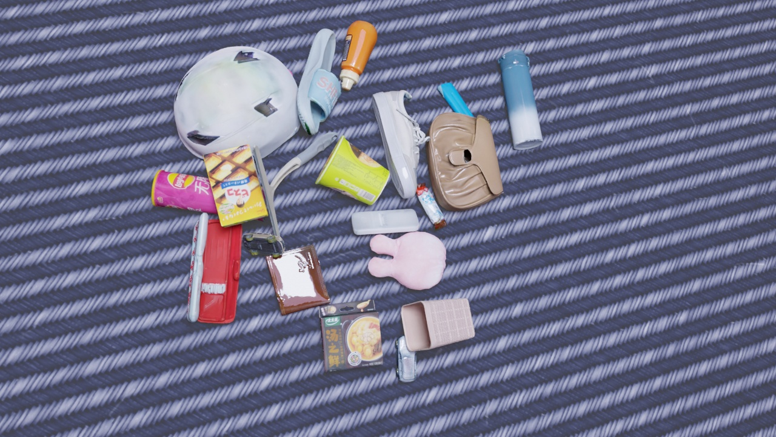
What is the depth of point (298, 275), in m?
1.079
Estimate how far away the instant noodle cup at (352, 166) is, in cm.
112.2
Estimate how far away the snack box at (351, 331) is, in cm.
108.2
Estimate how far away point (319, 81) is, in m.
1.110
